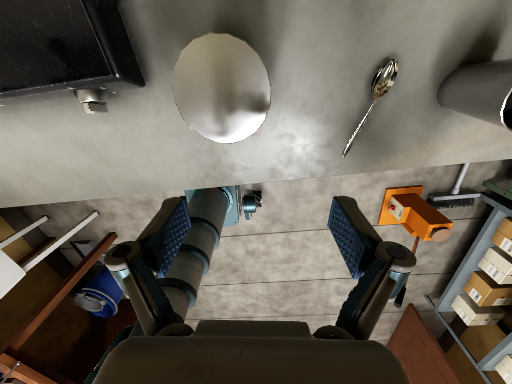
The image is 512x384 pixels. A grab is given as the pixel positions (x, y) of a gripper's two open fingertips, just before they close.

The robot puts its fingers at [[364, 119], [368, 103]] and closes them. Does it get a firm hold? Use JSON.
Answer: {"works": false, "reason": "too_narrow"}

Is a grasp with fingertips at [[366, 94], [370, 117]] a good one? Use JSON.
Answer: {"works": false, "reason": "slips"}

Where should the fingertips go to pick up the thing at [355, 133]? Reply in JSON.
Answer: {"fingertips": [[359, 103], [376, 109]]}

